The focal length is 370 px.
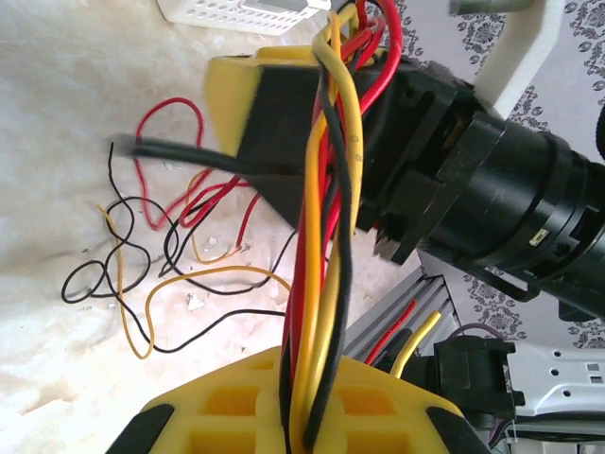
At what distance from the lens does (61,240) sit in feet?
0.770

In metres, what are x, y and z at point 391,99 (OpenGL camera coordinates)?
(0.030, 0.041, -0.116)

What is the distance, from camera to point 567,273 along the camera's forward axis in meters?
0.140

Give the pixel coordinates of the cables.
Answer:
(161,274)

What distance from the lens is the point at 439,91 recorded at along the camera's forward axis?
0.376ft

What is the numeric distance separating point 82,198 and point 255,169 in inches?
7.13

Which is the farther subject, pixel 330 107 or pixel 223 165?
pixel 223 165

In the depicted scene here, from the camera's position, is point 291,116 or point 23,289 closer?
point 291,116

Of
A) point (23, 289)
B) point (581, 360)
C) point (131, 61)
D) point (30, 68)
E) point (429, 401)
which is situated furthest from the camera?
point (581, 360)

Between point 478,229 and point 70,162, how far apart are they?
0.254 m

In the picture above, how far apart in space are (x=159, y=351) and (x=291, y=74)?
0.222 metres

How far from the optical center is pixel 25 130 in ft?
0.775

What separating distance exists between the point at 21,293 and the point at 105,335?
0.054 meters

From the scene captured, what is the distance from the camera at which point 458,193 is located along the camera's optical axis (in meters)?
0.119

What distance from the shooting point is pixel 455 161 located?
116 millimetres

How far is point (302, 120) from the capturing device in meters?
0.118

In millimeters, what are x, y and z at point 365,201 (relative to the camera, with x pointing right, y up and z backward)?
(25, 10, -134)

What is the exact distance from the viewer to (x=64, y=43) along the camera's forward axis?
0.272m
